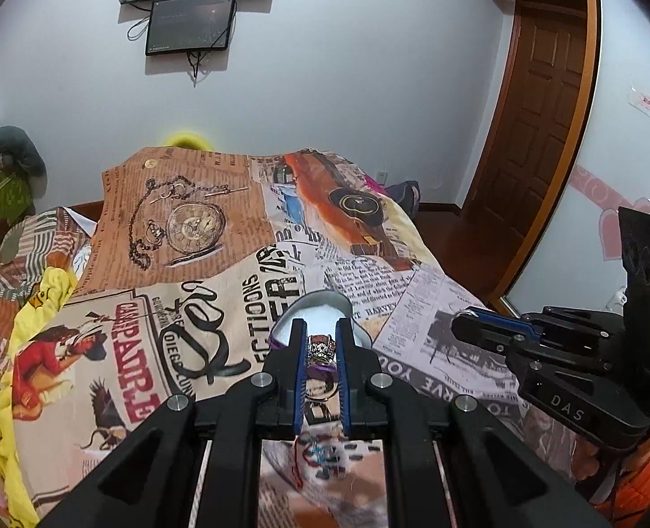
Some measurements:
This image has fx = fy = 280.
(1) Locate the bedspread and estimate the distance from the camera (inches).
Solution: x=153, y=328, 10 inches
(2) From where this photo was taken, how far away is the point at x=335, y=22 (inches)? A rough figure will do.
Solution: 39 inches
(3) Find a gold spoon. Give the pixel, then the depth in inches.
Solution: no gold spoon visible
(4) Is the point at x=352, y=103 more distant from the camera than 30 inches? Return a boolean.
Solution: true
